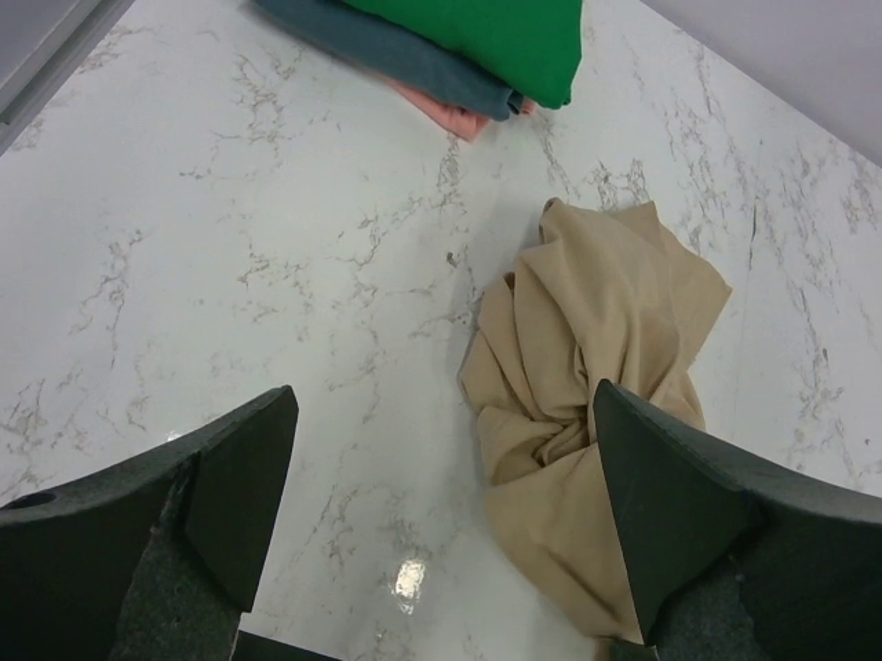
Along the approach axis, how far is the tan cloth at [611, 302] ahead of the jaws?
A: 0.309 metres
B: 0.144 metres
B
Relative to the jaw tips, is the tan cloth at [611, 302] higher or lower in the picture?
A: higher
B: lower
A
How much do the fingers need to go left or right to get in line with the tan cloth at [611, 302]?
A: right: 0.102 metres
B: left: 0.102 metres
A
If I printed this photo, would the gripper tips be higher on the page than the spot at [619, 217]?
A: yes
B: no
B
